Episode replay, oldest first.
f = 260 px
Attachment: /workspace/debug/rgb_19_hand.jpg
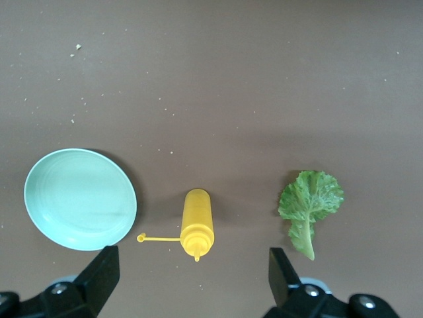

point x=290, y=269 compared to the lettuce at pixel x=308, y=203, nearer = point x=290, y=269
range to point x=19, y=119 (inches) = 17
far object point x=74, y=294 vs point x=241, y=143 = point x=241, y=143
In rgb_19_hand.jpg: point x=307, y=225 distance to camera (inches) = 19
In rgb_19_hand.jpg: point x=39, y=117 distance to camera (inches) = 17
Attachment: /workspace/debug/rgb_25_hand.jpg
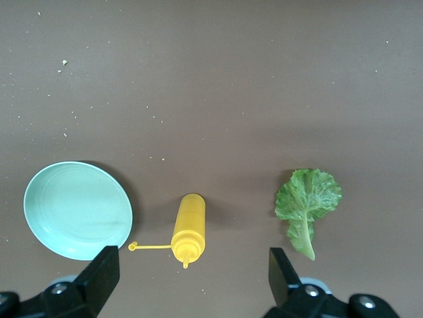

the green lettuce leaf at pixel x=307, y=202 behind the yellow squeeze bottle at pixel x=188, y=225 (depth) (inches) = 4
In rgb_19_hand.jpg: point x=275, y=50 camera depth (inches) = 16
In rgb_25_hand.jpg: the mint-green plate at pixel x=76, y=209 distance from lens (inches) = 19
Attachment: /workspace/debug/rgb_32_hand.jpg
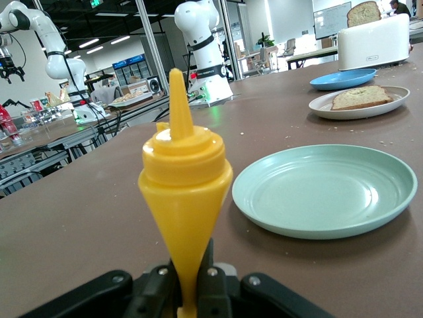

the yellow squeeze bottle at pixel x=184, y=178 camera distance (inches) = 4
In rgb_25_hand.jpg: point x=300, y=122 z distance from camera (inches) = 18
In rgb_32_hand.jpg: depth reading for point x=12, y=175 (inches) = 49
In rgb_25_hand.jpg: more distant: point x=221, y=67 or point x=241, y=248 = point x=241, y=248
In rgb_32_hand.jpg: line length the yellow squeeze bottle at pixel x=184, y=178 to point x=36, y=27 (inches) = 75
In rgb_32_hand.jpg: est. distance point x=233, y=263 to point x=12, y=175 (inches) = 56
